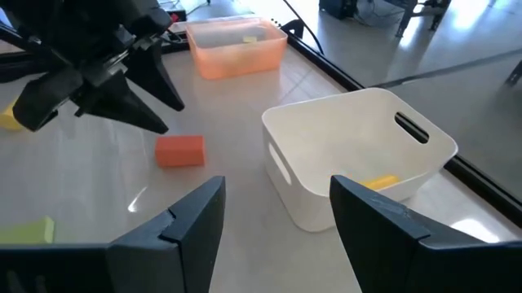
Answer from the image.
which way from the red block seen at (180, 149) is the gripper in the image, left or right?
Right

As seen in the frame, should the red block seen at (180, 149) be carried up or down to reach the light green block seen at (35, 232)?
Down

State which side of the image the light green block seen at (35, 232) should be moved toward to align with the gripper.
Right

Suppose the gripper extends 160 mm forward. Do the fingertips end up beyond the point level with the red block seen at (180, 149)?
No

